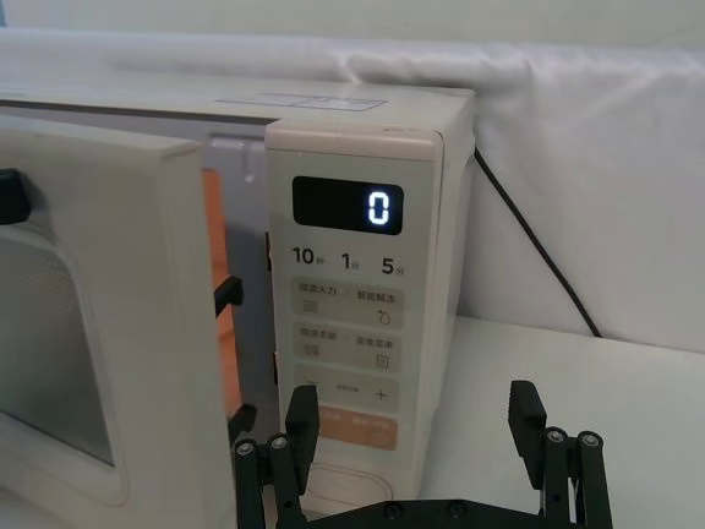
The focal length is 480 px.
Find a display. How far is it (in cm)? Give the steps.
Location: (346, 202)
Edges: (292, 200), (402, 210)
Apparent size = √((402 - 292)² + (210 - 200)²) = 110 px
True size ≈ 5.2 cm
Depth = focal length × true size / apparent size = 480 × 5.2 / 110 = 22.7 cm
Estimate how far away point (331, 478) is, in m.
0.284
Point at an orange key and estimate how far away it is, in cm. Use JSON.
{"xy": [354, 434], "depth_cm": 26.7}
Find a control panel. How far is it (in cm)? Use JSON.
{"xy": [351, 309], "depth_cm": 23.9}
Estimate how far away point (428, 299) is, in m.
0.229
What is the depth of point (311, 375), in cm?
25.9
